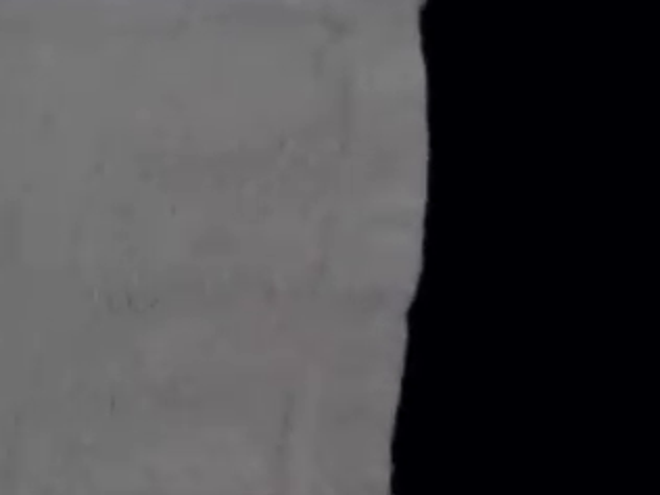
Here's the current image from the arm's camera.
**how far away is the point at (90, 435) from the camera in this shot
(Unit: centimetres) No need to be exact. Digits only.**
20

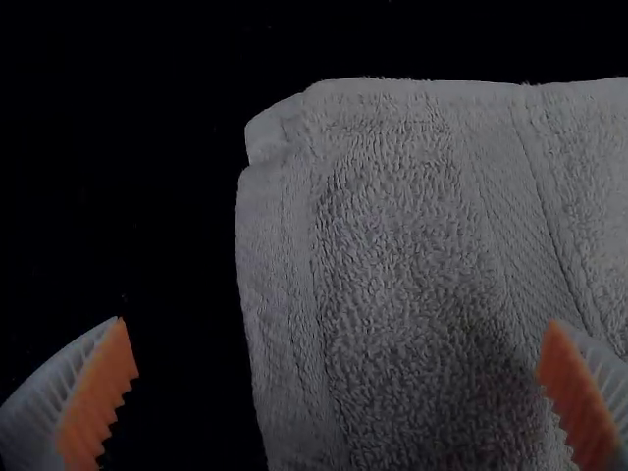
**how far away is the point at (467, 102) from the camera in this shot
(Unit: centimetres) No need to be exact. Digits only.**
15

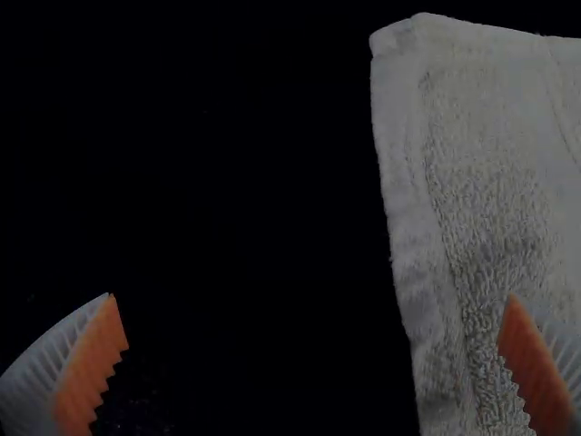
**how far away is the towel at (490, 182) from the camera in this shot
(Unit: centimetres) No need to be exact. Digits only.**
17

